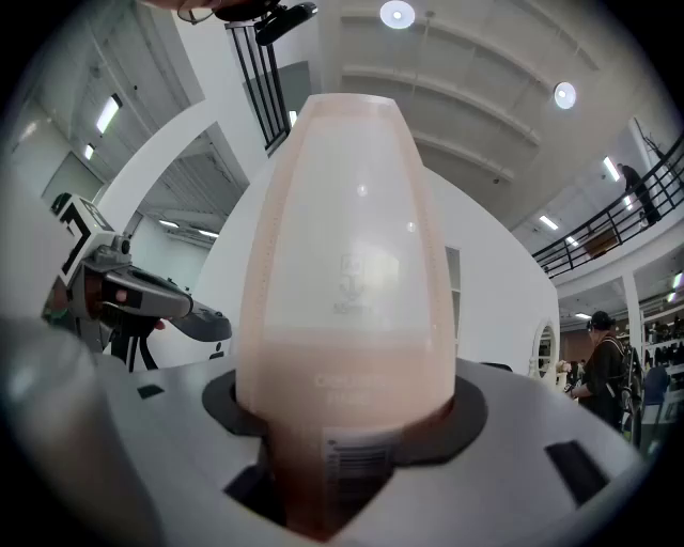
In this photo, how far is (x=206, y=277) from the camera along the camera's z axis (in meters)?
1.073

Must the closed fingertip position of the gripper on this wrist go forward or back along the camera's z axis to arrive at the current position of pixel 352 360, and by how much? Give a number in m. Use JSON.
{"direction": "back", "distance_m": 0.045}

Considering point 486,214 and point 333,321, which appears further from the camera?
point 486,214

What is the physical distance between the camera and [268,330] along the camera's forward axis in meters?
0.064

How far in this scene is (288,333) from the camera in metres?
0.065

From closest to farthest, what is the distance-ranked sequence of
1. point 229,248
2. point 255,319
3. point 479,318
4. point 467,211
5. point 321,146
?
point 255,319
point 321,146
point 479,318
point 229,248
point 467,211

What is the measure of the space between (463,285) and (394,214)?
4.391 ft

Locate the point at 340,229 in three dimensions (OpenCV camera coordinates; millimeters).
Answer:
(-2, -21, 78)

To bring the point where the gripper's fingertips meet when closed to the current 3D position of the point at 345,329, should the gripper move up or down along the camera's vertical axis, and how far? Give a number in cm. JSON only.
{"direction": "up", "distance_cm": 2.9}

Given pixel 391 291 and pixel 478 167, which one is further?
pixel 478 167

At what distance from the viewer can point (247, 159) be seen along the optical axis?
127.1cm

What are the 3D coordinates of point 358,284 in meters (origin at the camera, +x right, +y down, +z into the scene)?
(0.006, 0.006, 0.070)

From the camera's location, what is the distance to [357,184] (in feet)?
0.280

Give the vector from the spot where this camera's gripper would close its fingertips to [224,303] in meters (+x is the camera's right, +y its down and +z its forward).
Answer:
(-0.851, 0.184, 0.897)

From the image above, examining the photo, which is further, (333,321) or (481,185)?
(481,185)

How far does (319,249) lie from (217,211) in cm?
296.1

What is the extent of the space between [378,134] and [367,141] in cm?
1.4

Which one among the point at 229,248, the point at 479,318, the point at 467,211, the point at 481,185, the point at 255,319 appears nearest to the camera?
the point at 255,319

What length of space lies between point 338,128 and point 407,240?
3.91 inches

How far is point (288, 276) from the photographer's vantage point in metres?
0.071

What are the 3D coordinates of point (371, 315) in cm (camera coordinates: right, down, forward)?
(1.2, 1.9, 6.7)

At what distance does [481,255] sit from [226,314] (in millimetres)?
2106

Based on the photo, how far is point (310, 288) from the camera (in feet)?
0.231

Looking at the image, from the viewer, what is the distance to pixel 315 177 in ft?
0.279

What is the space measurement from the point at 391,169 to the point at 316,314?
0.093 metres

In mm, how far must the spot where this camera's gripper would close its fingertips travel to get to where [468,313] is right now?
1306

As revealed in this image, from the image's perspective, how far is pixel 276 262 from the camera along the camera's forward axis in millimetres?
72
